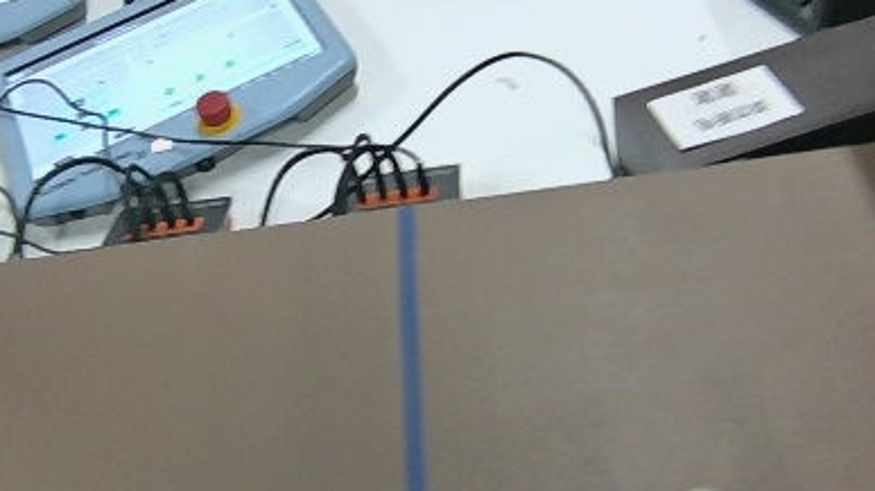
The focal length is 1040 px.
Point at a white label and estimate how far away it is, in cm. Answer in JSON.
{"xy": [726, 107], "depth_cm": 66.5}
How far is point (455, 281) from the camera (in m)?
0.58
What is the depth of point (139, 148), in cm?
82.2
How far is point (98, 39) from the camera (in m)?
0.94
